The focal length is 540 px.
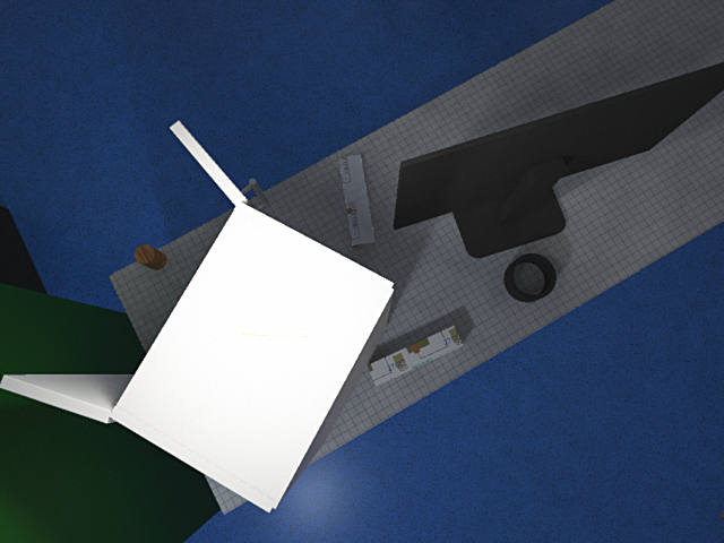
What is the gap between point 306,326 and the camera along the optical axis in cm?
59.1

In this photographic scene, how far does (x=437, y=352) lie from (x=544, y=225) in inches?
14.04

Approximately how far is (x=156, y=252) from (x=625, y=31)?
114.7 centimetres

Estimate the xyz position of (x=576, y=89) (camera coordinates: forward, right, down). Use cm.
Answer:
(120.5, 47.9, -40.6)

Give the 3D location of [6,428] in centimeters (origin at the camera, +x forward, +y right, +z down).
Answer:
(78.5, -51.8, 22.8)

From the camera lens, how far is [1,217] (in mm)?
2028

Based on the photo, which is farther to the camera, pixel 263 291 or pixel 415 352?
pixel 415 352

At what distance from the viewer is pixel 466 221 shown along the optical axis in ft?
3.759

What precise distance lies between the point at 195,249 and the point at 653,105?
0.889m

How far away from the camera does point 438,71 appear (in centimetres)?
218.1

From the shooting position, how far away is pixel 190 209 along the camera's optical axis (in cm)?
210.0

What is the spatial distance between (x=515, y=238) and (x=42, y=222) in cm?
185.1

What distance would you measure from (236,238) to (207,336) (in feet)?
0.376

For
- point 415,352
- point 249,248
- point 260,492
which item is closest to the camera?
point 260,492

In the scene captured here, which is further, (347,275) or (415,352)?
(415,352)

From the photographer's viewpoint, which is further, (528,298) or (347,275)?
(528,298)

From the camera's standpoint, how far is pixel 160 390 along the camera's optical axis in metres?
0.583

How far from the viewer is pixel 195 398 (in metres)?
0.580

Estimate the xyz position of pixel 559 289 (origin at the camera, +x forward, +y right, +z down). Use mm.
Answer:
(1124, 411, 37)

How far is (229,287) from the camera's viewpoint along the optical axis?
0.602 metres

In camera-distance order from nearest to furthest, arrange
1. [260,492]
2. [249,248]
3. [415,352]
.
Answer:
[260,492] → [249,248] → [415,352]

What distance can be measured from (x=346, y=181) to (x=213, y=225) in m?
0.305

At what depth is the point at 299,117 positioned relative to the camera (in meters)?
2.160
